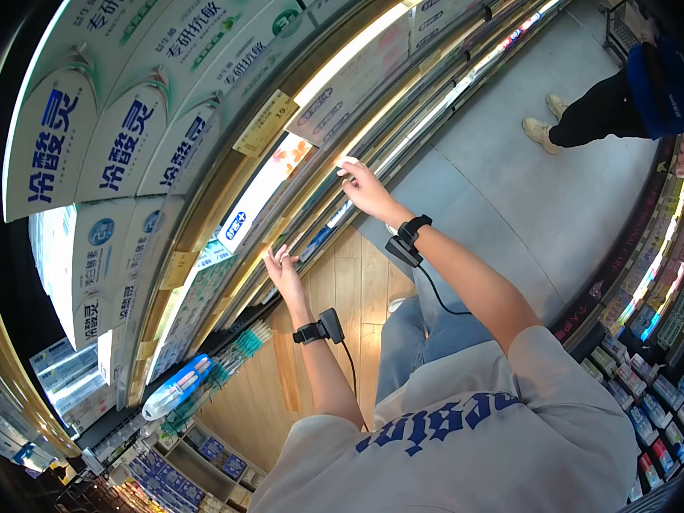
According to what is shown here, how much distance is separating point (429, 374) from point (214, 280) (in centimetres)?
45.6

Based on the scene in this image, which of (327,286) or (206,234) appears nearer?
(206,234)

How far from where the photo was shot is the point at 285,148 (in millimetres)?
382

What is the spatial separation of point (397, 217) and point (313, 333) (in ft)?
0.866

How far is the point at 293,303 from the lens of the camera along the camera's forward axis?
0.509m

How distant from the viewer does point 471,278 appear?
1.093ft

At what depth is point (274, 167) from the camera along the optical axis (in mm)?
391

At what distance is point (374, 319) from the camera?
1453mm

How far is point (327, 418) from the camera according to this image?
0.367 metres

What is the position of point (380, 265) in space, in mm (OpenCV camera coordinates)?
(206, 45, 1381)

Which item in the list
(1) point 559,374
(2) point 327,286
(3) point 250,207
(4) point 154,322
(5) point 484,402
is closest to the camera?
(1) point 559,374

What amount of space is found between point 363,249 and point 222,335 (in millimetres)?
828

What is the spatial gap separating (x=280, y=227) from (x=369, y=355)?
1242 millimetres

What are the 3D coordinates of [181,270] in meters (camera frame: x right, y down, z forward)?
(-0.189, 0.016, 0.268)

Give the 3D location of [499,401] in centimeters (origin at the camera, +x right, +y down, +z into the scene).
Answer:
(17.5, 16.0, 22.1)

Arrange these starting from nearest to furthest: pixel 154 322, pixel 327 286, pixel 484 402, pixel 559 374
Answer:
1. pixel 559 374
2. pixel 484 402
3. pixel 154 322
4. pixel 327 286

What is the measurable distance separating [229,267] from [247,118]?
0.348 meters

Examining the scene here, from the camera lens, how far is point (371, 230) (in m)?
1.335

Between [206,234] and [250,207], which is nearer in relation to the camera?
[206,234]

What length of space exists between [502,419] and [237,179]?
1.195 feet

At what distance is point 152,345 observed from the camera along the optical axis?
32.7 centimetres

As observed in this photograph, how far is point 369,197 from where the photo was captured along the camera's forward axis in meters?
0.448
